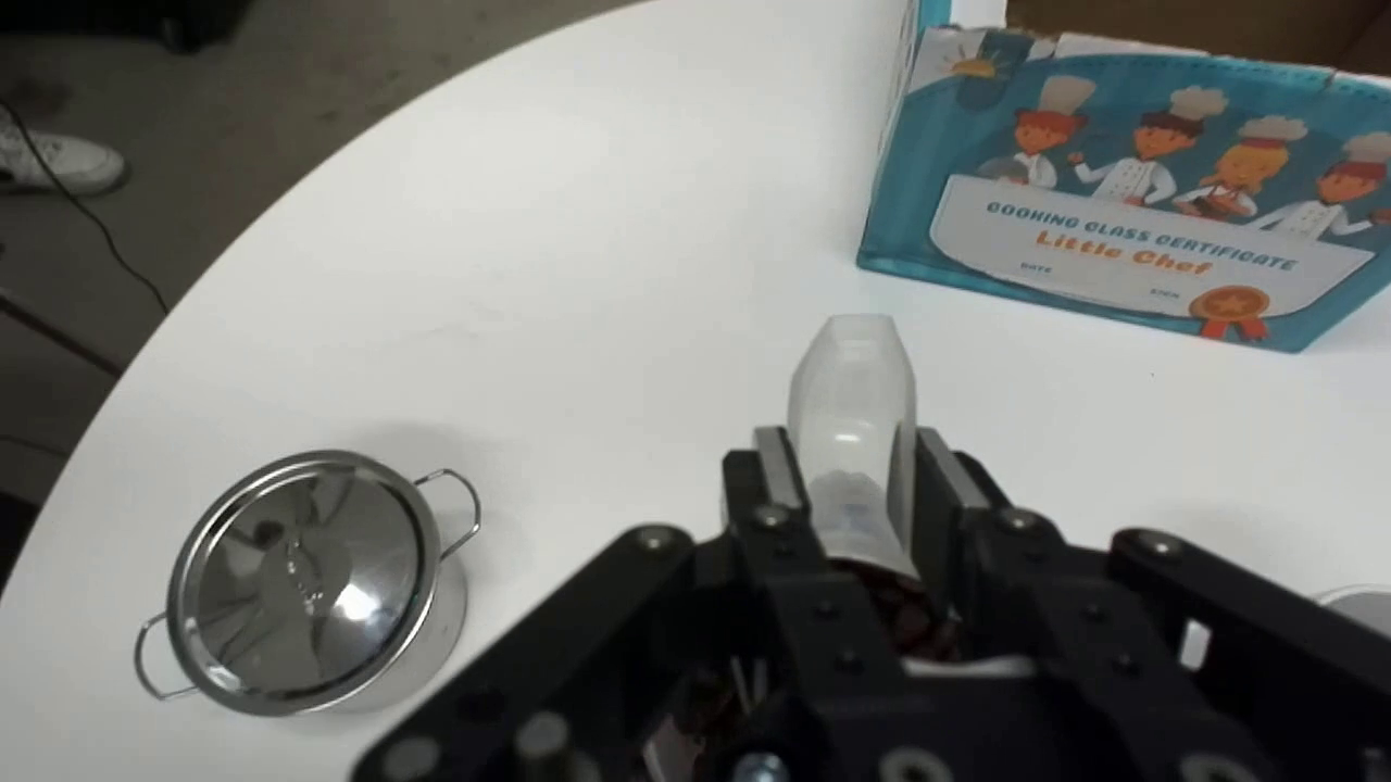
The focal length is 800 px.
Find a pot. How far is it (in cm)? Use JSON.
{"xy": [311, 615], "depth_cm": 28.9}
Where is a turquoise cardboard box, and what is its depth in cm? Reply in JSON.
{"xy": [1137, 183], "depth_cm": 33.9}
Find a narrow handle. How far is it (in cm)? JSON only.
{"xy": [441, 474], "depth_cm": 38.6}
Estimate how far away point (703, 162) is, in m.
0.467
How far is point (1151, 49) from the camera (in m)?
0.286
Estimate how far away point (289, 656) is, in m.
0.282
